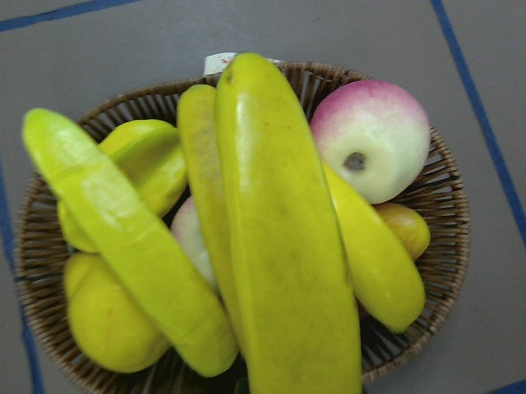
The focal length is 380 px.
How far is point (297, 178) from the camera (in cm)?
12.9
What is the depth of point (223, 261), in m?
0.190
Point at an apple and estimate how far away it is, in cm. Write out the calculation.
Position in the image: (370, 126)
Edges: (330, 93), (418, 174)
Size in pixels = √((418 - 330)² + (174 - 93)²) = 120 px
True size ≈ 7.8 cm
Distance = focal length · true size / size in pixels = 380 · 7.8 / 120 = 24.7 cm
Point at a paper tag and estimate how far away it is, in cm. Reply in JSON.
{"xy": [216, 61], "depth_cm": 32.2}
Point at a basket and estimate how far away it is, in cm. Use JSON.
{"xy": [436, 194], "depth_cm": 28.2}
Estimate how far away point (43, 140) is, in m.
0.201
